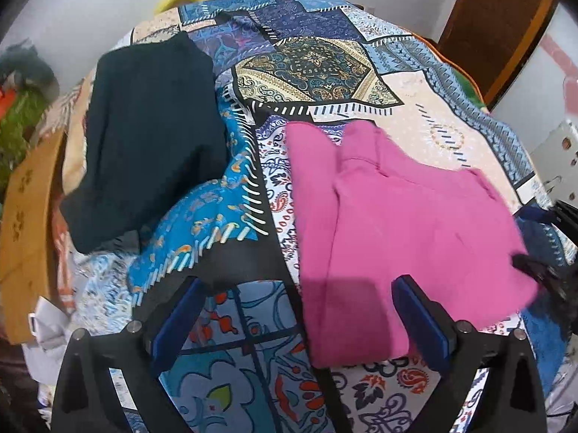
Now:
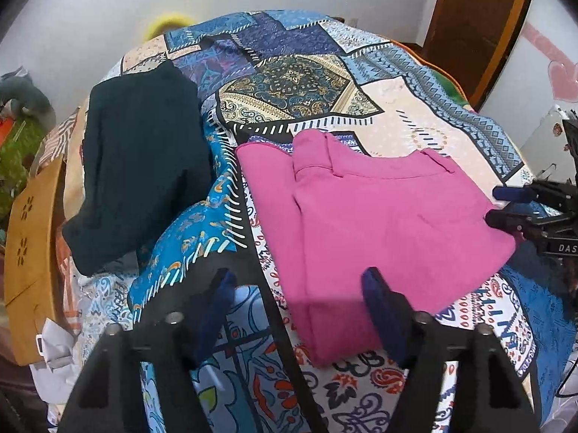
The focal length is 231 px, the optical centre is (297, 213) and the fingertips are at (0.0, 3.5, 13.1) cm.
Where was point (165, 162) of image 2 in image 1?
[176, 136]
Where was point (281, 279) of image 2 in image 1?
[305, 272]
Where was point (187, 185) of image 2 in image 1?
[200, 162]
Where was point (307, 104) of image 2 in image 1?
[328, 87]
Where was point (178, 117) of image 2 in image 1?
[191, 90]
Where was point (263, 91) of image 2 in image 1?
[283, 70]
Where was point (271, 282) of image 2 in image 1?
[294, 275]
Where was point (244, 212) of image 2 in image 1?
[263, 195]
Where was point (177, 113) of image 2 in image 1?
[191, 86]
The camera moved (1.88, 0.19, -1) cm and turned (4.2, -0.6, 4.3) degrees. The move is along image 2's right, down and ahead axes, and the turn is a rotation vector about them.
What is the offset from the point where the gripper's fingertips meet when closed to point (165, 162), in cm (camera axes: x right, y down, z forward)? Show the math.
Match in image 1: (176, 136)
Lens distortion: too large to triangulate
Estimated depth ≈ 21.4 cm
Right of the camera ≈ -14.2 cm
Down from the camera ≈ -5.6 cm
Offset = (right, down, depth) - fingertips = (-14.2, -5.6, 21.4) - (0.0, 3.5, 13.1) = (-14.2, -9.1, 8.3) cm
Between the fingers? no
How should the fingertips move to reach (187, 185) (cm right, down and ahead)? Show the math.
Match in image 1: (200, 162)
Lens distortion: too large to triangulate
Estimated depth ≈ 21.0 cm
Right of the camera ≈ -11.0 cm
Down from the camera ≈ -2.9 cm
Offset = (right, down, depth) - fingertips = (-11.0, -2.9, 21.0) - (0.0, 3.5, 13.1) = (-11.0, -6.4, 7.9) cm
Between the fingers? no
